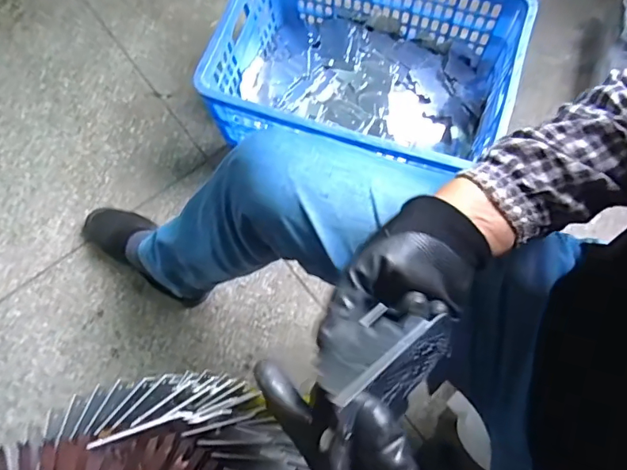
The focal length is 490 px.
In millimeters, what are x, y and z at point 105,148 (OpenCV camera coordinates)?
(-417, -176, 999)

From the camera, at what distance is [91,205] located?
971 millimetres

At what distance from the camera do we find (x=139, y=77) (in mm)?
1032

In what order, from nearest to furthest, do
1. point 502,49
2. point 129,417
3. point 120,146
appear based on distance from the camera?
point 129,417
point 502,49
point 120,146

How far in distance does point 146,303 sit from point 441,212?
0.706 meters

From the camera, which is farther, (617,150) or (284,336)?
(284,336)

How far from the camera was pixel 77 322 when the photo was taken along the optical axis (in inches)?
36.22

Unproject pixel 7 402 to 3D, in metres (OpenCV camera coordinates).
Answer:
(-0.530, 0.290, 0.879)

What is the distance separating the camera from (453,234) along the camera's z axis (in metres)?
0.365

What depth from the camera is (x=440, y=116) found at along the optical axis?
89.1 cm

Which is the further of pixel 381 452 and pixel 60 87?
pixel 60 87

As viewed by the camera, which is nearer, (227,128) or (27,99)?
(227,128)

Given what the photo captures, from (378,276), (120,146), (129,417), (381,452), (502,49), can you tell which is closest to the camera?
(381,452)

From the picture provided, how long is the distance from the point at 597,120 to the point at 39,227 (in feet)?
3.134

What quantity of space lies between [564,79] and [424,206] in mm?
793

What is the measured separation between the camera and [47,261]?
941 millimetres

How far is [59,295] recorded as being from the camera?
3.046 ft

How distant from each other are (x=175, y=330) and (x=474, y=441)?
548 mm

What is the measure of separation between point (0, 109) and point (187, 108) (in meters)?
0.365

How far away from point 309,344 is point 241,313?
14.0 cm

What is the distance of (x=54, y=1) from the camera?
1.049 metres

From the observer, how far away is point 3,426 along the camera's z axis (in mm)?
865

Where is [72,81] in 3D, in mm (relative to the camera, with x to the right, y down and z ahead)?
(-498, -321, 1026)
